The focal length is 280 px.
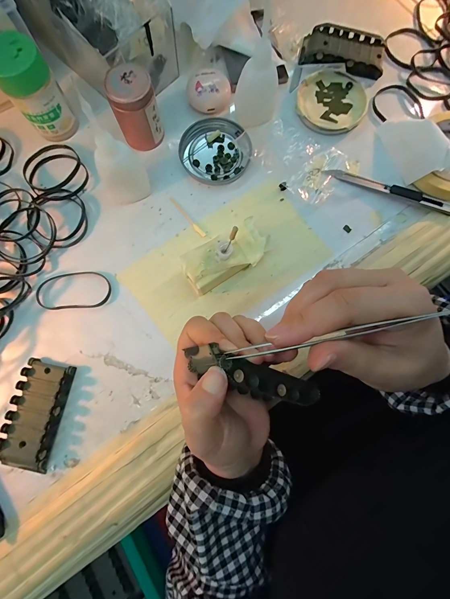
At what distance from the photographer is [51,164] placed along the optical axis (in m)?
0.32

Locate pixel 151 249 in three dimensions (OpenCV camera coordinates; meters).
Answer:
(-0.079, -0.053, 0.300)

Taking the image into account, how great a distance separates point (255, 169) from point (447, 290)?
528mm

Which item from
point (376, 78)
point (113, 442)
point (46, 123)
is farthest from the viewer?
point (376, 78)

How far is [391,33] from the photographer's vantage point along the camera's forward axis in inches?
13.69

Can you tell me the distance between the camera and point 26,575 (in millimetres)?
240

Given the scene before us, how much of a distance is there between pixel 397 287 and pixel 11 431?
13.01 inches

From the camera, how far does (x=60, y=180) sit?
309mm

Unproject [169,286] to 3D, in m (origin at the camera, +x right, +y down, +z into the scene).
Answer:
(-0.058, -0.013, 0.291)

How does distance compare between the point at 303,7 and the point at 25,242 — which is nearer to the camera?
the point at 25,242

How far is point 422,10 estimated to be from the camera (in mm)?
358

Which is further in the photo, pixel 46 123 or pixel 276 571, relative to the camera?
pixel 276 571

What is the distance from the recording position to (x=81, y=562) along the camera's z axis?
247mm

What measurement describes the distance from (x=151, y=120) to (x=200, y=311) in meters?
0.20

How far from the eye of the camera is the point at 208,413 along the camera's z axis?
0.514 ft

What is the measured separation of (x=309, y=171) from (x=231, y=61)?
0.17 meters

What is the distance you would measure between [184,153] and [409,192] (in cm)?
24.9

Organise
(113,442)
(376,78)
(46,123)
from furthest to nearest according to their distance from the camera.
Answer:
(376,78)
(46,123)
(113,442)

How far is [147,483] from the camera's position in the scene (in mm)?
252

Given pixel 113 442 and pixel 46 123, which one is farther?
pixel 46 123

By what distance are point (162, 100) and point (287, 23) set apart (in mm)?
182

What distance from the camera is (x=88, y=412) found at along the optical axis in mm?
270

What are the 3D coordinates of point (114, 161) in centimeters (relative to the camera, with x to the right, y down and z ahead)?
(-10.0, -12.5, 25.3)
